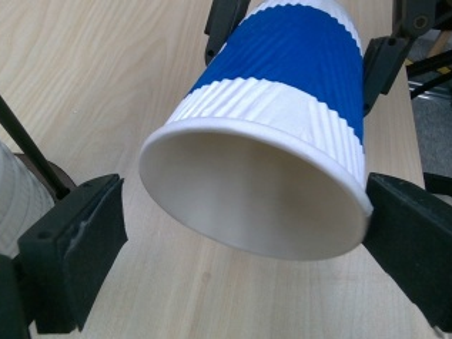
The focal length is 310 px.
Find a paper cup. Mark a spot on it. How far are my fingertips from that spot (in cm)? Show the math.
Where the fingertips would meet: at (239, 191), depth: about 11.4 cm
Paper cup: at (251, 163), depth: about 12.4 cm
Ahead = object depth - fingertip depth = 12.4 - 11.4 = 1.0 cm
Right of the fingertips: about 0.6 cm
Down from the fingertips: about -1.1 cm
Straight-line distance = sqrt(ahead^2 + right^2 + down^2) = sqrt(1.0^2 + 0.6^2 + (-1.1)^2) = 1.6 cm
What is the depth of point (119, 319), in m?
0.17
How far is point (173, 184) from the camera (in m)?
0.11
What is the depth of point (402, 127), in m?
0.27
